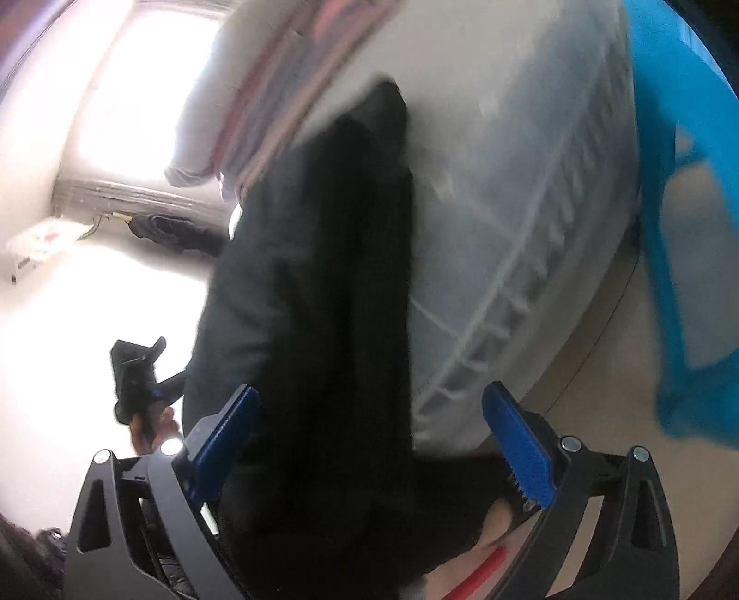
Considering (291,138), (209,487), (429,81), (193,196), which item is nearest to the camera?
(209,487)

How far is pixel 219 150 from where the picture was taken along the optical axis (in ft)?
2.526

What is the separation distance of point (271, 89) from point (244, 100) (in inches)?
3.64

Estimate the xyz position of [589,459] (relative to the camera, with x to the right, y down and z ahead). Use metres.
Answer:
(0.062, 0.043, 0.056)

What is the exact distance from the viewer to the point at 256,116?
69.5 cm

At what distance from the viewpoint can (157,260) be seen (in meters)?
1.868

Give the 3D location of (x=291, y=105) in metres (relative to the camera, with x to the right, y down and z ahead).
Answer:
(-0.244, -0.618, 0.674)

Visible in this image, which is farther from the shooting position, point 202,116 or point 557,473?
point 202,116

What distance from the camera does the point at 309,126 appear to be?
604 mm

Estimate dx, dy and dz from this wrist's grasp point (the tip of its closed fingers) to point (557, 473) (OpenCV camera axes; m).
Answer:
(0.051, 0.009, -0.071)

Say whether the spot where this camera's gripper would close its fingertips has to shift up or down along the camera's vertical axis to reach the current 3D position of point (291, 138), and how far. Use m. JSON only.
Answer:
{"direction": "up", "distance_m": 0.578}

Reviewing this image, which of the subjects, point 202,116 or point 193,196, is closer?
point 202,116

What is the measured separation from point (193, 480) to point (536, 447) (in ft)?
0.330

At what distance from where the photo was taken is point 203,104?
576mm

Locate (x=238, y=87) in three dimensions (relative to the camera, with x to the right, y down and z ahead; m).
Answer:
(-0.398, -0.665, 0.581)

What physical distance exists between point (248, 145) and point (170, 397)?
33.41 inches

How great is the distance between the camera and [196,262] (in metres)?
2.181

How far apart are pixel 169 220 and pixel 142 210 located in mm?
381

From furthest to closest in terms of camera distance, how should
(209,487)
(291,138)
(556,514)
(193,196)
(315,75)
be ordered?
(193,196) → (291,138) → (315,75) → (209,487) → (556,514)

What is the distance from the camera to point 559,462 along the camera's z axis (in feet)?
0.198

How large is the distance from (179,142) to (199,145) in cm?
7.5

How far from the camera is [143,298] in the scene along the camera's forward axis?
1465 mm

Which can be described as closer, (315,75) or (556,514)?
(556,514)

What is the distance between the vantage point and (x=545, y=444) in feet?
0.218

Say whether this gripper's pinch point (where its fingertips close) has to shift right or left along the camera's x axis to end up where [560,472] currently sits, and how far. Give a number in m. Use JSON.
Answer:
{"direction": "right", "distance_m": 0.052}

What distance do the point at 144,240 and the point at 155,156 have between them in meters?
0.805

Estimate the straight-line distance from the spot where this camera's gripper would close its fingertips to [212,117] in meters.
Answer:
0.948
